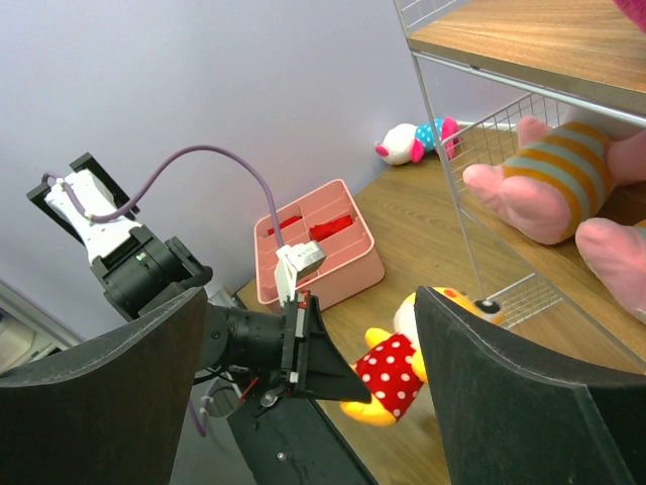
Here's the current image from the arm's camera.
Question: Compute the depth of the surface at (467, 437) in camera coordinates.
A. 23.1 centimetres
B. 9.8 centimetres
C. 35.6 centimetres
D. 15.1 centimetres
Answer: B. 9.8 centimetres

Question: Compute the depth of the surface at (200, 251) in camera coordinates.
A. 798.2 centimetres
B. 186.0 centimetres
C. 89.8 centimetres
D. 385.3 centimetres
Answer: C. 89.8 centimetres

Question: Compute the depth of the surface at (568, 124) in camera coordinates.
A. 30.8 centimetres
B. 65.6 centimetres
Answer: A. 30.8 centimetres

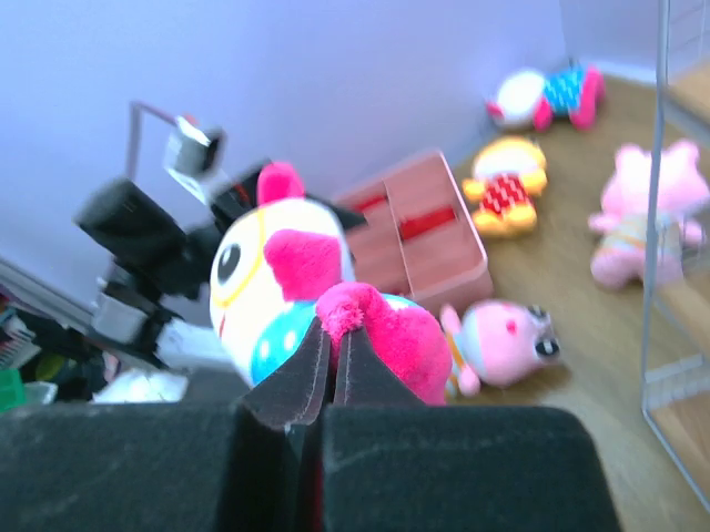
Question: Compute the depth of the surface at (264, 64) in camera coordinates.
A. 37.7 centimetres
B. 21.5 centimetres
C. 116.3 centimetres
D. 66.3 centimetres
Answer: D. 66.3 centimetres

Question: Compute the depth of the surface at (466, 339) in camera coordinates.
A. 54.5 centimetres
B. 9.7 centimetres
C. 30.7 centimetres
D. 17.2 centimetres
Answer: A. 54.5 centimetres

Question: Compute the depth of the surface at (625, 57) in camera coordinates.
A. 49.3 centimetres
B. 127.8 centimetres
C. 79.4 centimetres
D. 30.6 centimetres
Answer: C. 79.4 centimetres

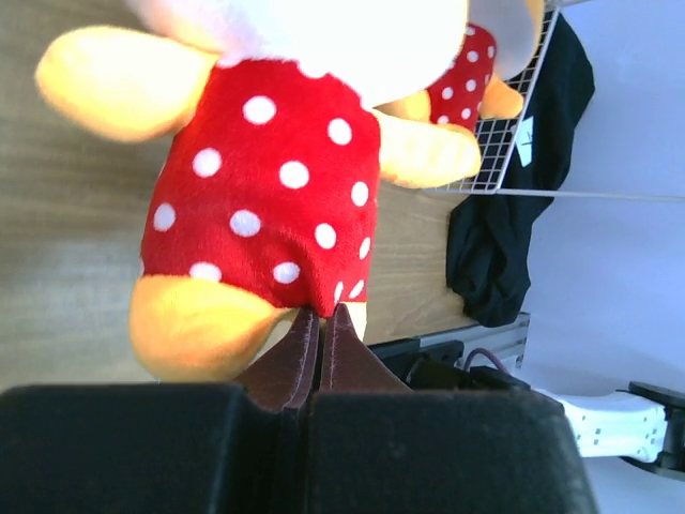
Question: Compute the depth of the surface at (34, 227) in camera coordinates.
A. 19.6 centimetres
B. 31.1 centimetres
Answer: A. 19.6 centimetres

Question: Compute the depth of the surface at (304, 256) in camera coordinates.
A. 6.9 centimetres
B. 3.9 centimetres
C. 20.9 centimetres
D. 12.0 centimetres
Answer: D. 12.0 centimetres

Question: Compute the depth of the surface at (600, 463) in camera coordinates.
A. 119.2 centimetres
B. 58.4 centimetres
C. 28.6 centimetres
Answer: B. 58.4 centimetres

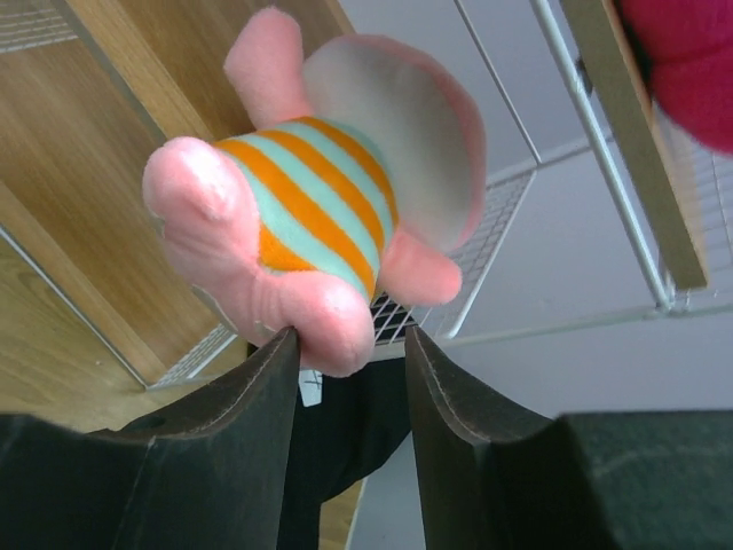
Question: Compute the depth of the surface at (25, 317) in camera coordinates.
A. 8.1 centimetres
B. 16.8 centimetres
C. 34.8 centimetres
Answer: C. 34.8 centimetres

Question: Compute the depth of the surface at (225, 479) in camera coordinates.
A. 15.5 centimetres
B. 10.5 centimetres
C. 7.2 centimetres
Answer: C. 7.2 centimetres

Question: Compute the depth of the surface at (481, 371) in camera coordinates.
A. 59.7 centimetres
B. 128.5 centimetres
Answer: A. 59.7 centimetres

